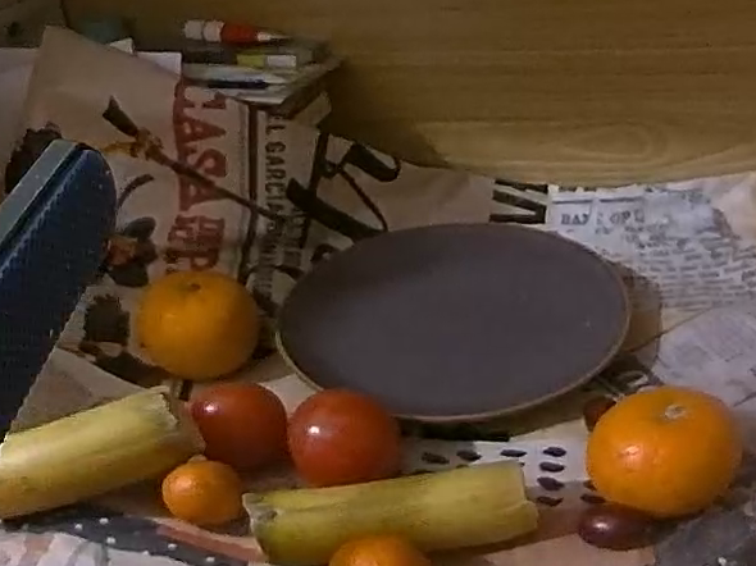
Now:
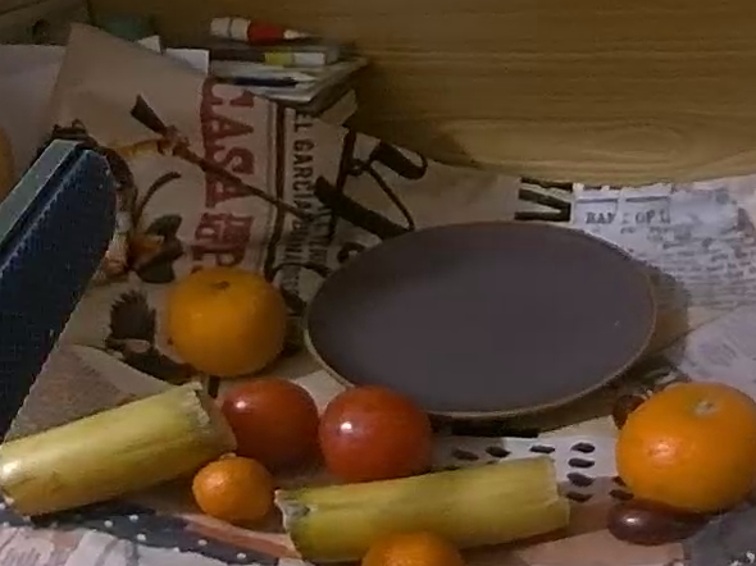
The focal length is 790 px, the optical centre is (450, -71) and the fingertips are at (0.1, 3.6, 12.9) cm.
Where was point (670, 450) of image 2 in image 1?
[640, 454]
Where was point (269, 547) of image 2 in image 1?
[237, 550]
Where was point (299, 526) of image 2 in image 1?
[265, 530]
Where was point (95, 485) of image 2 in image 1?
[65, 488]
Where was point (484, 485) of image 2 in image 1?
[453, 489]
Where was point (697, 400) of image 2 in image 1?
[667, 403]
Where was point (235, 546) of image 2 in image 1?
[203, 549]
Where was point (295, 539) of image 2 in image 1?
[261, 543]
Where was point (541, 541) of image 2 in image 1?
[509, 545]
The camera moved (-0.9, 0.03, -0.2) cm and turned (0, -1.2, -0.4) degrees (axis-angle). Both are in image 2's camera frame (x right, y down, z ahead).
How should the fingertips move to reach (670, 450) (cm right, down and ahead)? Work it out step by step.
Match in image 1: (640, 454)
Lens distortion: too large to triangulate
Estimated depth ≈ 25.1 cm
Right of the camera ≈ 8.6 cm
Down from the camera ≈ 20.4 cm
From the fingertips = (right, down, depth) - fingertips = (8.6, 20.4, 25.1) - (0.1, 3.6, 12.9) = (8.5, 16.8, 12.2) cm
Would closing now pinch that exact spot? no
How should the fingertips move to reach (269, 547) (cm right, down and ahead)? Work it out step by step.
Match in image 1: (237, 550)
Lens distortion: too large to triangulate
Estimated depth ≈ 24.0 cm
Right of the camera ≈ -7.3 cm
Down from the camera ≈ 24.9 cm
From the fingertips = (right, down, depth) - fingertips = (-7.3, 24.9, 24.0) - (0.1, 3.6, 12.9) = (-7.4, 21.3, 11.1) cm
Would closing now pinch that exact spot? no
